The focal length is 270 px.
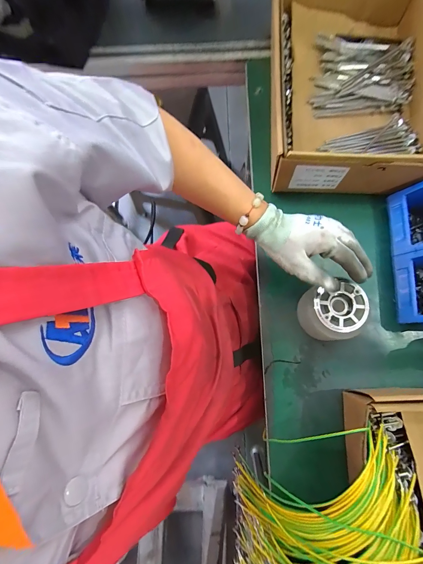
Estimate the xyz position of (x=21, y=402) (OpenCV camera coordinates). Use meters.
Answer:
(-0.087, 0.057, 0.132)

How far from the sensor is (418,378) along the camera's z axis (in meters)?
0.384

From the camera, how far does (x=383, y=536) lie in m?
0.270

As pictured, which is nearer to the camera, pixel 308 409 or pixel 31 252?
pixel 31 252

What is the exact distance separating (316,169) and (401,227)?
0.541ft

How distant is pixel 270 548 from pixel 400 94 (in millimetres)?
735

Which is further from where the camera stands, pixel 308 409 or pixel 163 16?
pixel 163 16

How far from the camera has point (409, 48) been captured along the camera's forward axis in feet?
1.552

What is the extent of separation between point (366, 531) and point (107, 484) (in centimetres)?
29.4

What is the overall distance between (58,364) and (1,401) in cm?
2.6

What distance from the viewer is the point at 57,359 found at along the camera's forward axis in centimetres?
14.3

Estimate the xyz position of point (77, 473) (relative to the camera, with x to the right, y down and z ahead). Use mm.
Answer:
(-79, 116, 166)

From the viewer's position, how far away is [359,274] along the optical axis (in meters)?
0.321

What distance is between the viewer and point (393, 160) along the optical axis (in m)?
0.379

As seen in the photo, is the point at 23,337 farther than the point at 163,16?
No

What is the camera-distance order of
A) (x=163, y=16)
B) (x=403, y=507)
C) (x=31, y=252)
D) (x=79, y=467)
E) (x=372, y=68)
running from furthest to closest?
(x=163, y=16), (x=372, y=68), (x=403, y=507), (x=79, y=467), (x=31, y=252)

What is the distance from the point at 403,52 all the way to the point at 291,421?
0.665m

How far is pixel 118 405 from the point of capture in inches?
6.88

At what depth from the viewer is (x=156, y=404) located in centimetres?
20.0

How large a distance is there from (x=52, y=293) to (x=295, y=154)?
0.373m

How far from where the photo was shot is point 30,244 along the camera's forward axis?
0.423ft

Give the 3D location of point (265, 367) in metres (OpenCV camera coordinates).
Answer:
(0.088, 0.137, 0.418)

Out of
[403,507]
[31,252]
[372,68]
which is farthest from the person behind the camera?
[372,68]
